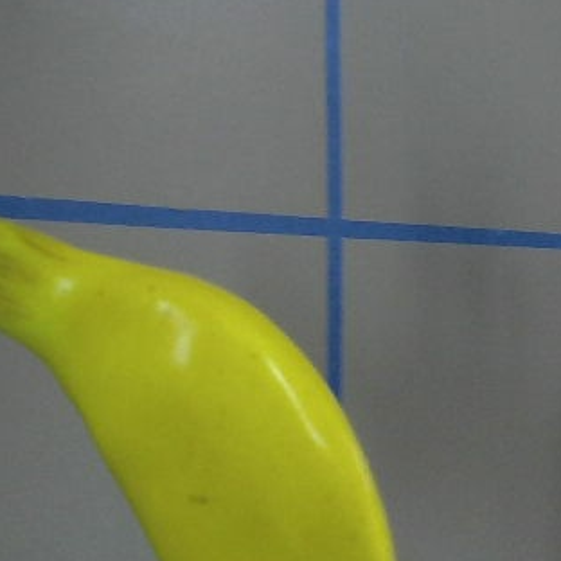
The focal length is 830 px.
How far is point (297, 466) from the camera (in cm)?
12.9
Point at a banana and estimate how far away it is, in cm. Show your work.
Location: (229, 445)
Endpoints: (107, 463), (277, 327)
Size in the image = √((277 - 107)² + (463 - 327)²) = 218 px
True size ≈ 3.6 cm
Distance = focal length × true size / size in the image = 830 × 3.6 / 218 = 13.7 cm
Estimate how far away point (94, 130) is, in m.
0.391
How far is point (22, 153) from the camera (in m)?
0.375
